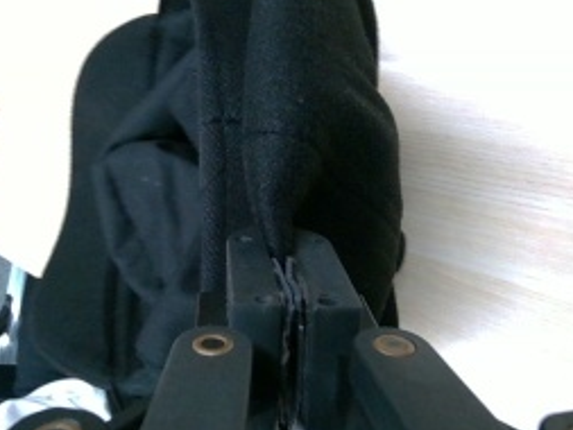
measured depth of the spot at (463, 392) (centimeters):
6
distance the spot at (12, 78) to the spot at (540, 227) (centimeters):
43
the spot at (12, 78) depth from viewpoint (centimeters):
42
camera range to the spot at (540, 227) (centimeters):
21
the spot at (483, 324) z-depth (centimeters):
22
the spot at (21, 363) distance to camera (centimeters):
48
camera-to-spot at (363, 370) distance (centimeters):
7
